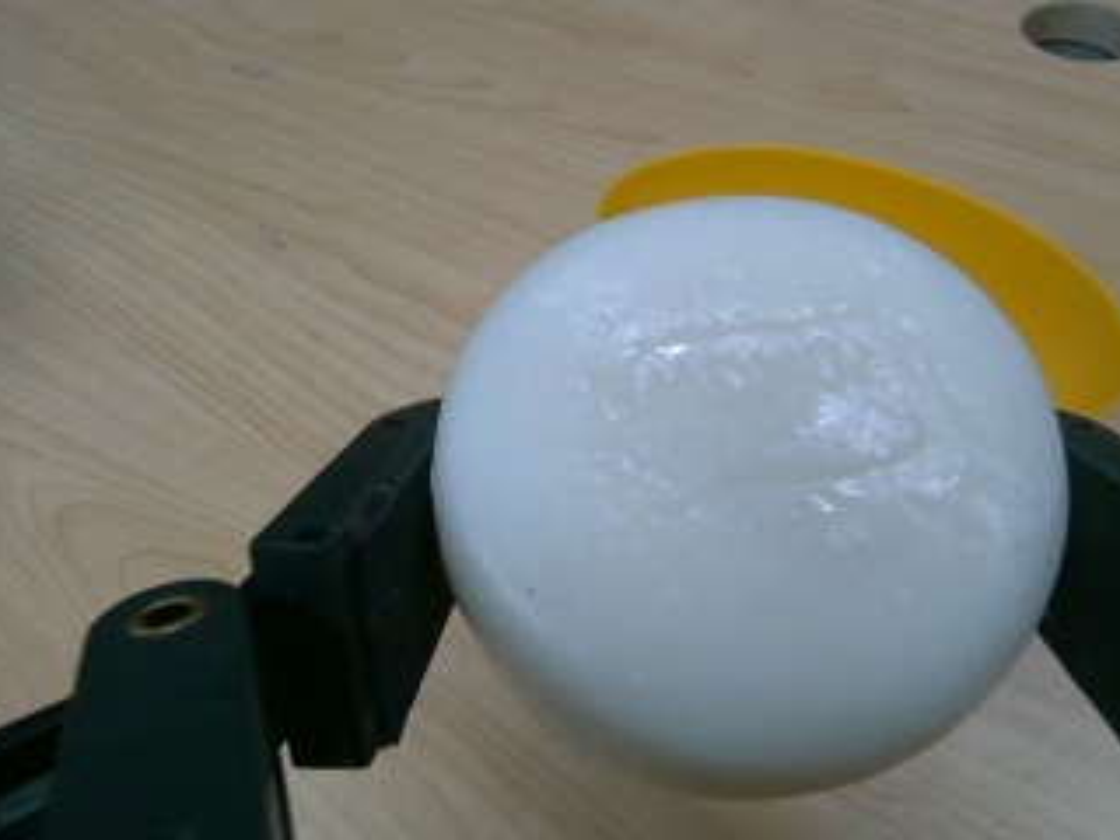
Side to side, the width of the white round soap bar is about 6.2 centimetres.
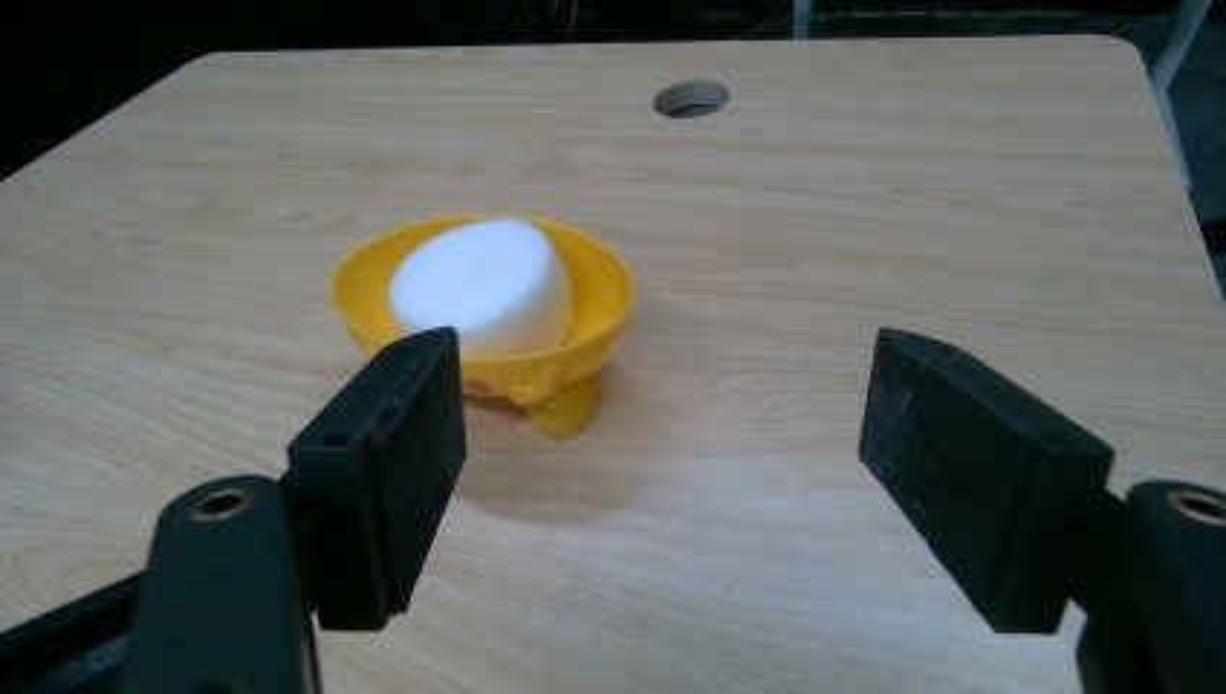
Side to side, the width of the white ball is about 6.4 centimetres.
